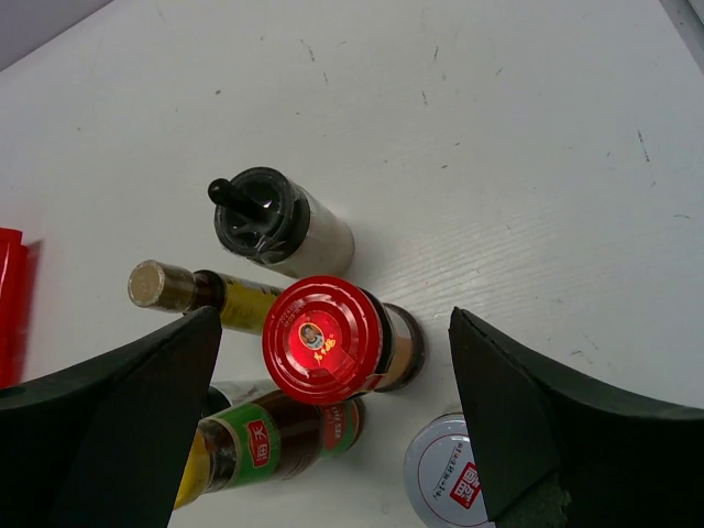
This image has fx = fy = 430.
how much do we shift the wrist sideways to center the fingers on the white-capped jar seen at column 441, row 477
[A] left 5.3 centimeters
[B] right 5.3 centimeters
B
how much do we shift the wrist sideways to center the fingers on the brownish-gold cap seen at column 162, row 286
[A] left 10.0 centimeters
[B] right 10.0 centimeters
A
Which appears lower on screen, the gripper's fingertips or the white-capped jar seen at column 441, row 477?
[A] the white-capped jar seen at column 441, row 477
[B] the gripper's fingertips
A
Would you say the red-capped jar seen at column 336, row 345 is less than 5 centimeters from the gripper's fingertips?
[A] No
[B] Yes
A
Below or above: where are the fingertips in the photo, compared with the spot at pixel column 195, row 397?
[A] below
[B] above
B
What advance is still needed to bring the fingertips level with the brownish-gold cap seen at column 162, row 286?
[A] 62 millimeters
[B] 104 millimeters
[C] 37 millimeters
A
